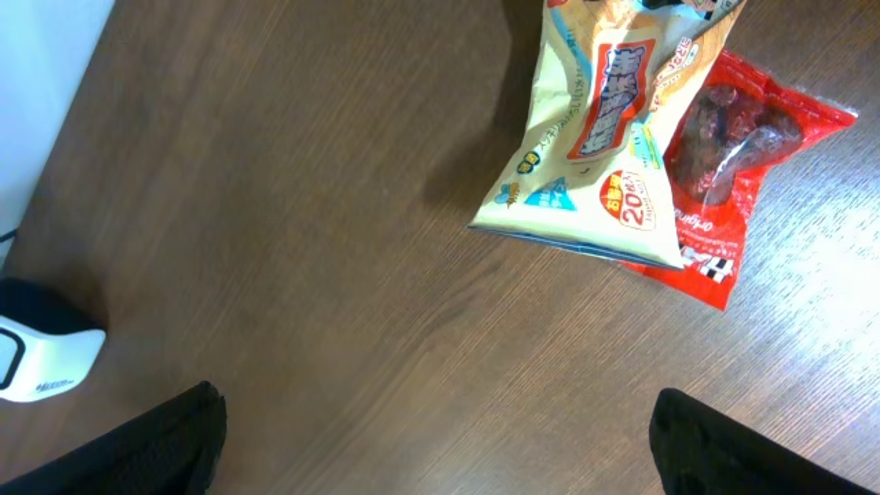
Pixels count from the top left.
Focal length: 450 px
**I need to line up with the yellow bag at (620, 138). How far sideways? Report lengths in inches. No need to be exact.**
I'd say 4 in to the right.

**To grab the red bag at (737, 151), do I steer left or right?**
Should be right.

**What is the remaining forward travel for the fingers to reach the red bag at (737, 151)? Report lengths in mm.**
214 mm along the approach axis.

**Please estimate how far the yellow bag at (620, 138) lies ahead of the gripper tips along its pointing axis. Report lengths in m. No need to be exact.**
0.20 m.

